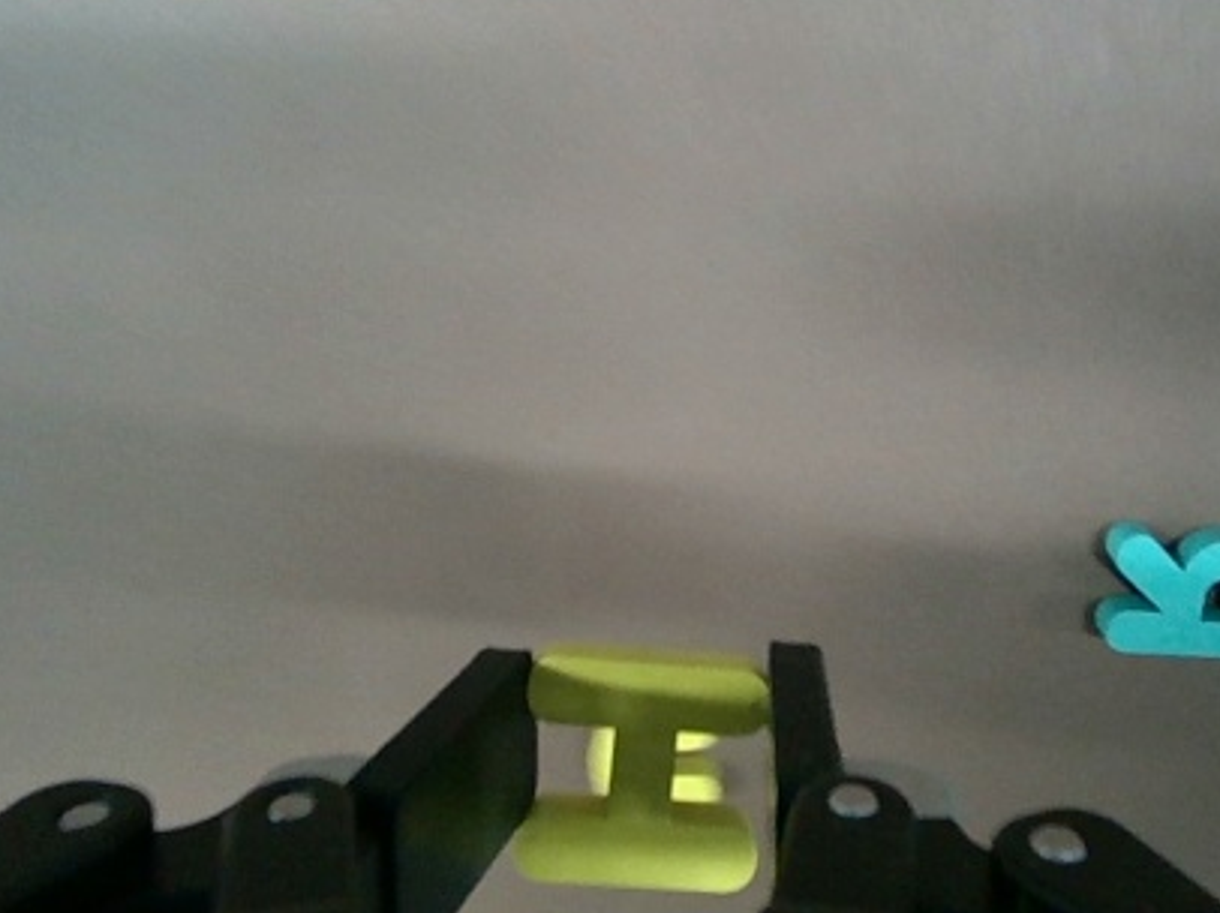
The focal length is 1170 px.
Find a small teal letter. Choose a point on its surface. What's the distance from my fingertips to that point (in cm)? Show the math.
Where the fingertips would meet: pixel (639, 744), depth ≈ 16.4 cm
Small teal letter: pixel (1194, 590), depth ≈ 22.6 cm
Ahead = object depth - fingertip depth = 22.6 - 16.4 = 6.2 cm
Right of the fingertips ≈ 10.4 cm
Down from the fingertips ≈ -0.6 cm
Total distance = √(ahead² + right² + down²) = √(6.2² + 10.4² + (-0.6)²) = 12.1 cm
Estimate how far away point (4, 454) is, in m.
0.231
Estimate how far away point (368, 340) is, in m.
0.226
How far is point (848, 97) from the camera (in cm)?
21.6
